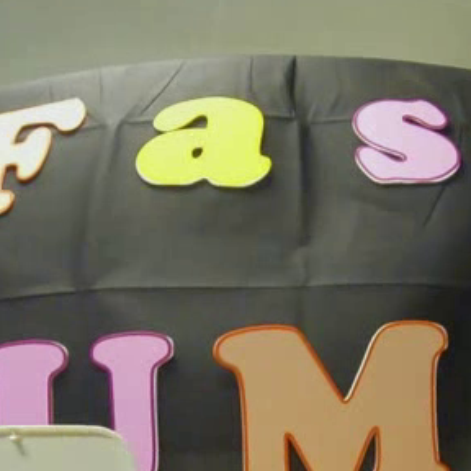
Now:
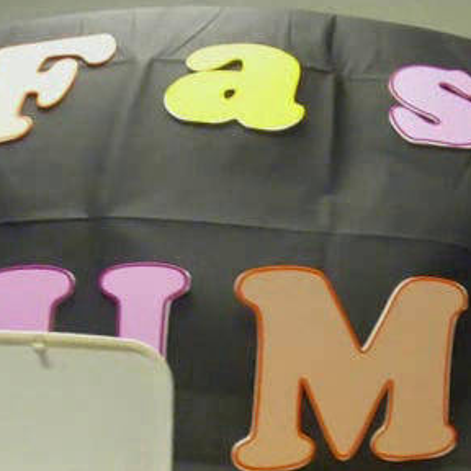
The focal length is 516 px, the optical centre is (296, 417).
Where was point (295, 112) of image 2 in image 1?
[262, 165]
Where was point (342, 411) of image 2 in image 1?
[330, 460]
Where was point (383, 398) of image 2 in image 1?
[370, 444]
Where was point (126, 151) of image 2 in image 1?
[104, 220]
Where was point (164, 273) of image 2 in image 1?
[149, 342]
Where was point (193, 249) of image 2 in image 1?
[175, 314]
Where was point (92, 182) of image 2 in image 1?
[75, 254]
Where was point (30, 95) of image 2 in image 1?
[9, 168]
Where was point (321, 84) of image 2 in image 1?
[286, 132]
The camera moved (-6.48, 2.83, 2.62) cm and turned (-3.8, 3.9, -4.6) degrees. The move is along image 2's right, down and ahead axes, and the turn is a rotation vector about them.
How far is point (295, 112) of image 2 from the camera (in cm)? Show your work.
Match in image 1: (262, 165)
Lens distortion: too large to triangulate
Depth ~ 69.2 cm
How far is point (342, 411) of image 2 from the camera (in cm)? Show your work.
Match in image 1: (330, 460)
Lens distortion: too large to triangulate
Depth ~ 68.3 cm
